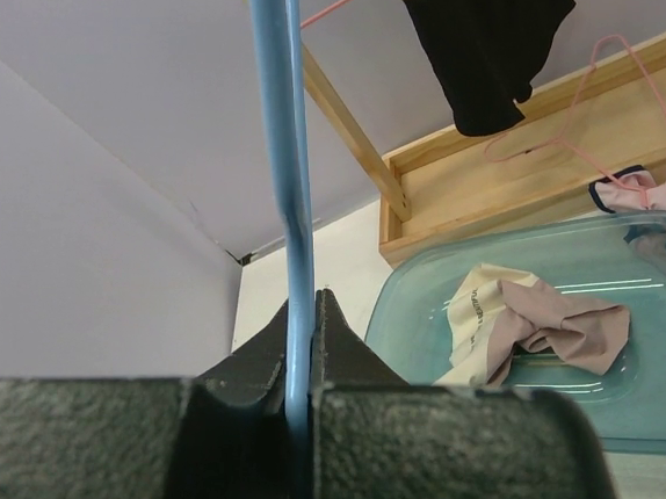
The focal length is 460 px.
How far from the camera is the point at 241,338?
0.82 m

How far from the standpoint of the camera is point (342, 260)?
2.608 ft

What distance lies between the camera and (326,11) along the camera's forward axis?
2.102ft

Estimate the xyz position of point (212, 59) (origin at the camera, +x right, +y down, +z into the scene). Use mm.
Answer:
(-184, -290, 692)

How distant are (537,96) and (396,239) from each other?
31.8 cm

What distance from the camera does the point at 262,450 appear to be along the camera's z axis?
0.05 m

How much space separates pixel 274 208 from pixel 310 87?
0.34 m

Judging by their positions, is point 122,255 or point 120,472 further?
point 122,255

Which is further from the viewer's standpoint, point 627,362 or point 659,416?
point 627,362

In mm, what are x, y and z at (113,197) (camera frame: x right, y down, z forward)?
(-362, -85, 746)

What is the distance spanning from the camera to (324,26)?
671 millimetres

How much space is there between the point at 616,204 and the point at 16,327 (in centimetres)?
69.7

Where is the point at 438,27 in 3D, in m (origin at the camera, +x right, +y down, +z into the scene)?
(0.114, -0.241, 0.490)

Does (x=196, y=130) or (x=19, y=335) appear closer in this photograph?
(x=19, y=335)

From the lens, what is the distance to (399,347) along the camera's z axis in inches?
23.46

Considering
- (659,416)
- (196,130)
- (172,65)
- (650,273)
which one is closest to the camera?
(659,416)

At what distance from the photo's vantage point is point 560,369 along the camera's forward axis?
19.02 inches

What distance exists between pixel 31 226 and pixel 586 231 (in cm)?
69.0

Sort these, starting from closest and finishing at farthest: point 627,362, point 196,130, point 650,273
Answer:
point 627,362
point 650,273
point 196,130

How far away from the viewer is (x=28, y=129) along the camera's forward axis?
0.65 meters

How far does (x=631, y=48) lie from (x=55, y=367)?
2.924ft

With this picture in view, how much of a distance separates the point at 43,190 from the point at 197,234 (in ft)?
1.02

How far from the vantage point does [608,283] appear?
512 mm
